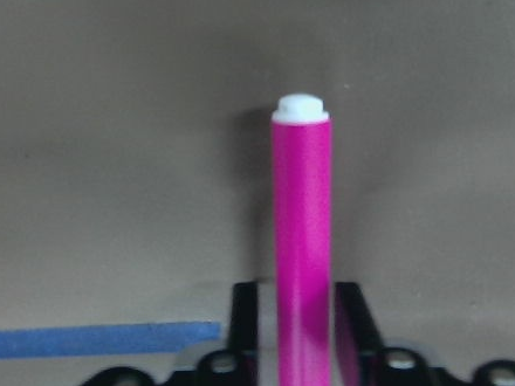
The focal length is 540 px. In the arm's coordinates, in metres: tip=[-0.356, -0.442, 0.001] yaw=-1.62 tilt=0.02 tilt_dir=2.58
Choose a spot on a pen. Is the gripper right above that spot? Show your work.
Pen: at (301, 223)
Spot straight below the gripper: (295, 315)
Error right in the picture ~ 0.001 m
Error up in the picture ~ 0.032 m
Picture right, in the arm's axes = (cos(yaw), sin(yaw)) = (cos(-1.62), sin(-1.62)) = (-0.049, -0.999)
Picture up, in the arm's axes = (-sin(yaw), cos(yaw)) = (0.999, -0.049)
Move = error right * picture right + error up * picture up = 0.001 * (-0.049, -0.999) + 0.032 * (0.999, -0.049) = (0.032, -0.003) m
New position = tip + move = (-0.356, -0.442) + (0.032, -0.003) = (-0.324, -0.445) m
Distance to move = sqrt(0.032**2 + (-0.003)**2) = 0.032 m
Lined up (within 0.02 m)? 0.032 >= 0.02, so no
